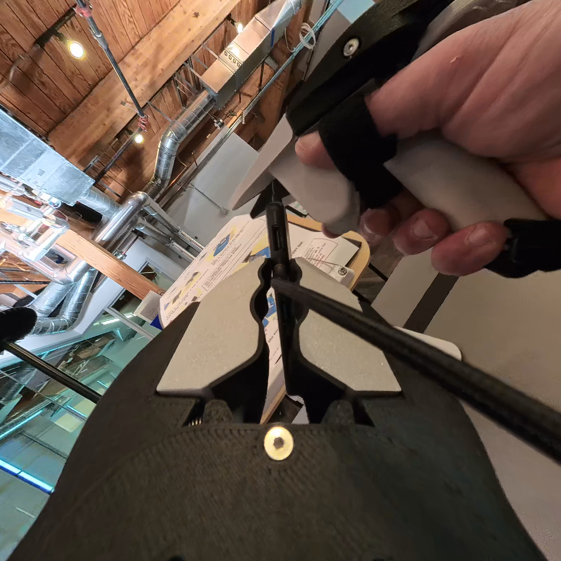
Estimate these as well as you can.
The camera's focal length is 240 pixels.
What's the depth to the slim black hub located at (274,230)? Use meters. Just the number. 0.14
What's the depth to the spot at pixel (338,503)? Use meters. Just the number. 0.04
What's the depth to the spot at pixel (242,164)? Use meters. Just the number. 4.63
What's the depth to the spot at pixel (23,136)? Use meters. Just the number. 1.45
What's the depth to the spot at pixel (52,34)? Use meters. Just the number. 1.89
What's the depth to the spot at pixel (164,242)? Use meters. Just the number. 4.02
